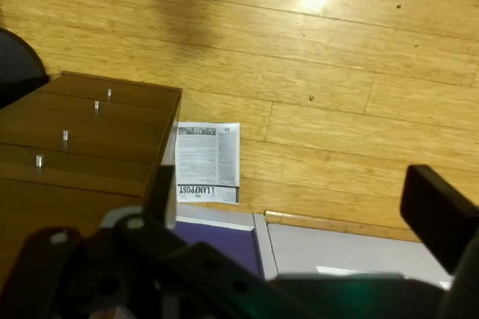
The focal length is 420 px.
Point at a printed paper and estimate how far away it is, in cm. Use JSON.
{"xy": [207, 162], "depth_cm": 140.2}
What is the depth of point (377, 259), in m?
1.363
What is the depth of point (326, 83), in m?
1.324
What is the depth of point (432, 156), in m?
1.402
